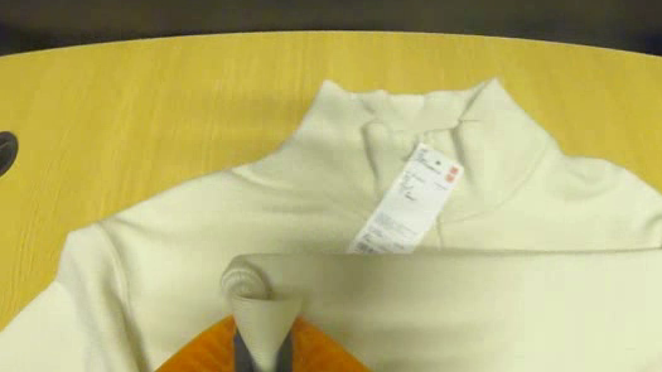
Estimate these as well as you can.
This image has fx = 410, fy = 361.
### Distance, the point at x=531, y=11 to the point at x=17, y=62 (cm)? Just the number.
56.2

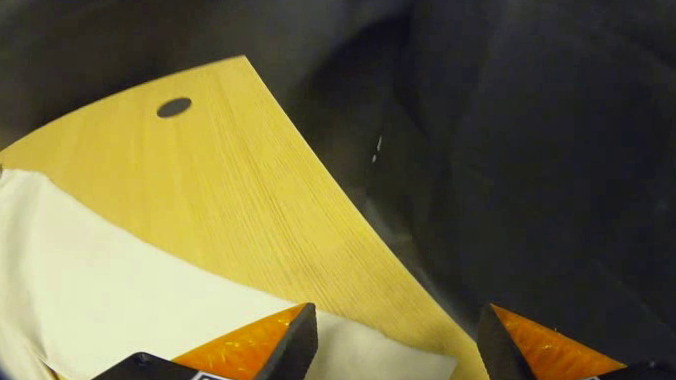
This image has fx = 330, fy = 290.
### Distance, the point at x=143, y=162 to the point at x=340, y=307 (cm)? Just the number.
25.6

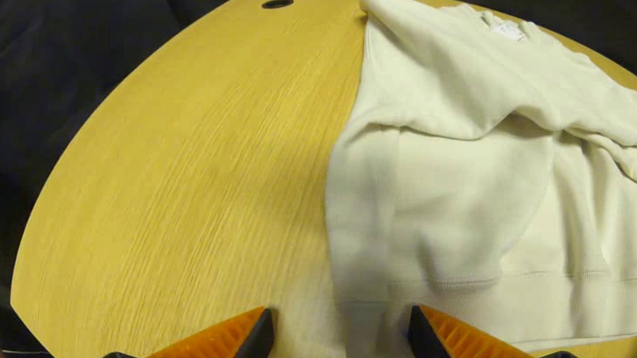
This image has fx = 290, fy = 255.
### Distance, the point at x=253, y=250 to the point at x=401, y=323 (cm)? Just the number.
10.3

